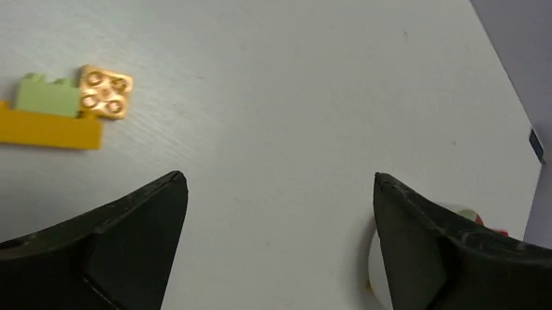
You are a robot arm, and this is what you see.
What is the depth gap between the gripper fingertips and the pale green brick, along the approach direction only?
Roughly 7.9cm.
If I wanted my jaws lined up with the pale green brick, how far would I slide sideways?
Probably 14.0cm to the left.
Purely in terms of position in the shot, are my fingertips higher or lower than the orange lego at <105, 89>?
The fingertips are lower in the shot.
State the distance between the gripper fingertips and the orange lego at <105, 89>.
About 16.7cm straight-line.
